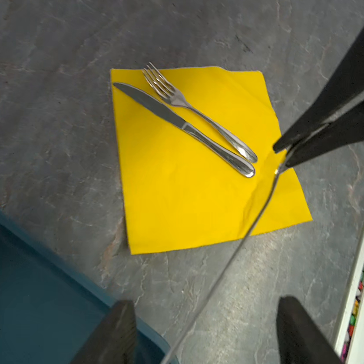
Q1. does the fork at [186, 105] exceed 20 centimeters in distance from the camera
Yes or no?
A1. yes

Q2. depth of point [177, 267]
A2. 30.4 centimeters

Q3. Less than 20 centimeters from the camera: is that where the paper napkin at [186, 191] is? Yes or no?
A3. no

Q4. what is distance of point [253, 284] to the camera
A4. 31.8 centimeters

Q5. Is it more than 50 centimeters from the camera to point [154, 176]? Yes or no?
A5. no

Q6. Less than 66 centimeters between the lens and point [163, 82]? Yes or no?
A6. yes

